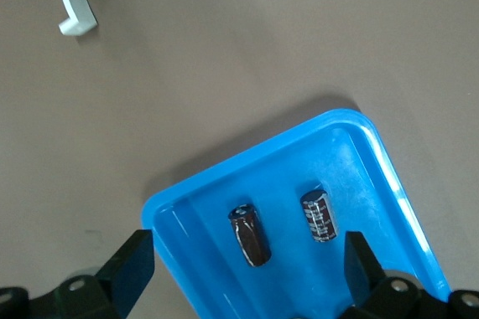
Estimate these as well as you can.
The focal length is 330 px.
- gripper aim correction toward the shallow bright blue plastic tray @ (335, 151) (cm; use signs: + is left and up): -8, 2
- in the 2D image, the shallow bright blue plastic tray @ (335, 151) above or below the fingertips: above
